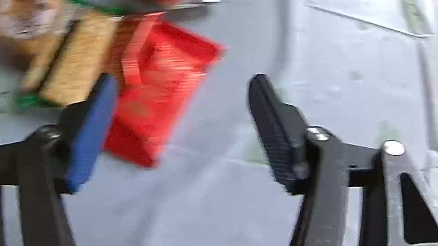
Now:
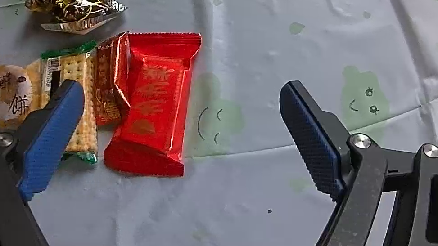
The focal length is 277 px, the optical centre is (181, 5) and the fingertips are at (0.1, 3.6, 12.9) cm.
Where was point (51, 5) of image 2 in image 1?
out of view
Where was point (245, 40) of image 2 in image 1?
[316, 71]
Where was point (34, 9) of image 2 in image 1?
out of view
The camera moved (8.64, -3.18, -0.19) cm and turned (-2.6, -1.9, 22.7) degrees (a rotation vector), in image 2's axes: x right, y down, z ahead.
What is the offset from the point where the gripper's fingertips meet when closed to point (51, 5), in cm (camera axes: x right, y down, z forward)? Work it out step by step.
Match in image 1: out of view, so can't triangulate
Depth ≈ 25.2 cm
Right of the camera ≈ -12.8 cm
Down from the camera ≈ 0.0 cm
From the fingertips = (right, down, depth) − fingertips = (-12.8, 0.0, 25.2) − (0.1, 3.6, 12.9) = (-12.9, -3.6, 12.3) cm
Is that point where the fingertips would close? no
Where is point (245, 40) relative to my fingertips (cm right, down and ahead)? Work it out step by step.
Match in image 1: (316, 71)
Lens distortion: too large to triangulate
Depth ≈ 21.9 cm
Right of the camera = (x − centre x) × depth ÷ focal length = (245 − 181) × 21.9 ÷ 277 = 5.1 cm
Down from the camera = (y − centre y) × depth ÷ focal length = (40 − 5) × 21.9 ÷ 277 = 2.8 cm
From the fingertips = (right, down, depth) − fingertips = (5.1, 2.8, 21.9) − (0.1, 3.6, 12.9) = (5.0, -0.8, 9.0) cm
Is that point where the fingertips would close? no
